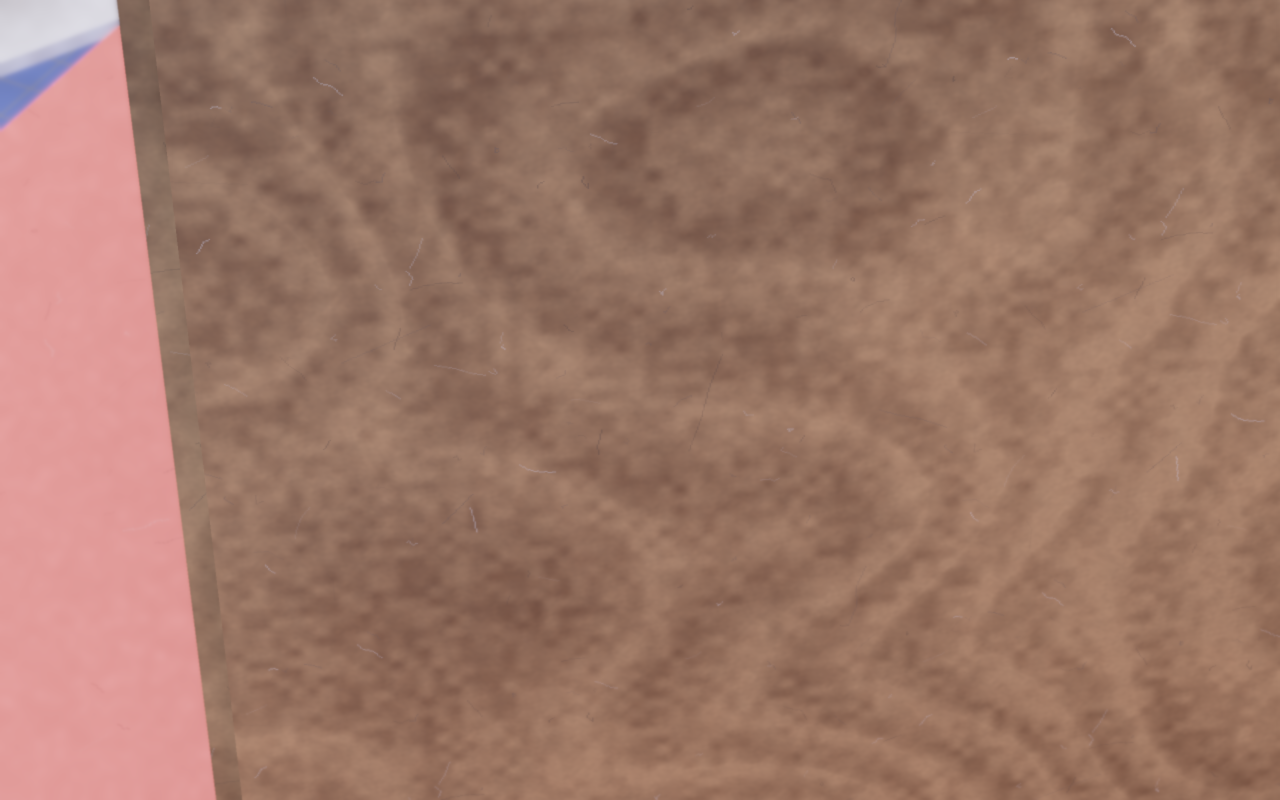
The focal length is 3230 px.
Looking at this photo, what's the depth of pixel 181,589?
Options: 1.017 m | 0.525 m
0.525 m
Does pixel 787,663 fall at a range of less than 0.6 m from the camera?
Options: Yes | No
Yes
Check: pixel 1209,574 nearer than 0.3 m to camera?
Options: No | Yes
No
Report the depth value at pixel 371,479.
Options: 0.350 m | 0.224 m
0.350 m
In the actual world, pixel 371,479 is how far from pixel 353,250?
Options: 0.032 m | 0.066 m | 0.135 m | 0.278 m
0.032 m
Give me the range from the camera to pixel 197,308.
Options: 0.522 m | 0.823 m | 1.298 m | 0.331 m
0.331 m
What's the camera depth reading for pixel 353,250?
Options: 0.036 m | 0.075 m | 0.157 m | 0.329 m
0.329 m
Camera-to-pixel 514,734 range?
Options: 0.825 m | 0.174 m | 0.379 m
0.379 m
